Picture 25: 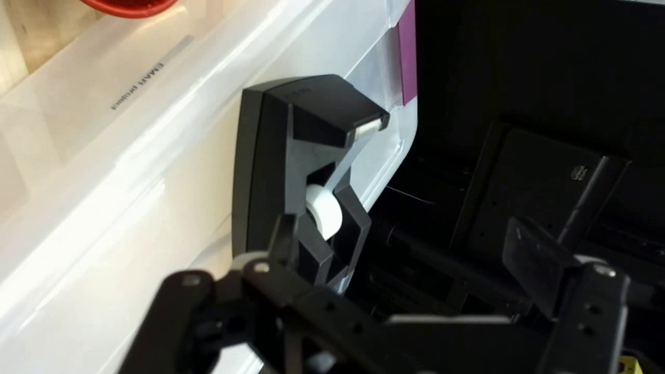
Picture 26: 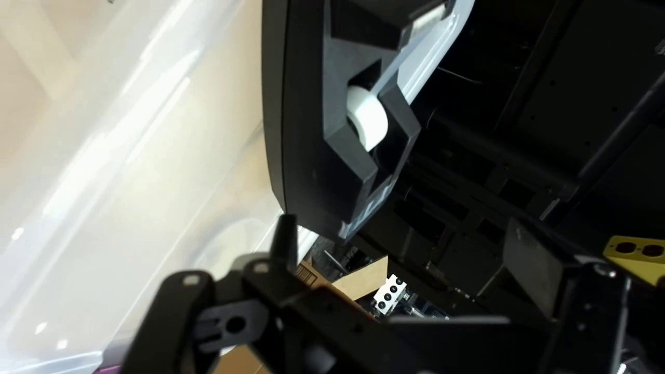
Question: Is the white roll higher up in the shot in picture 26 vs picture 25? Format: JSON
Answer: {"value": "yes"}

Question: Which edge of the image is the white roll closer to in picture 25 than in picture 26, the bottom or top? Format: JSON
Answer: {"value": "bottom"}

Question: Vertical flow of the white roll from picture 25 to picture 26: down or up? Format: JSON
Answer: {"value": "up"}

